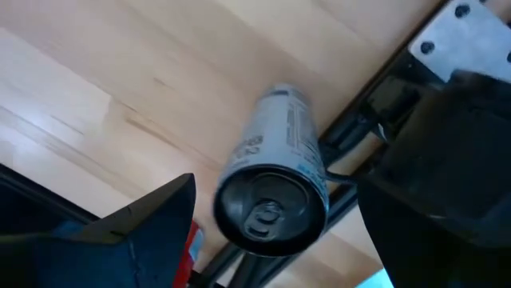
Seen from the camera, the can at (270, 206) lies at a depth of 12 centimeters.
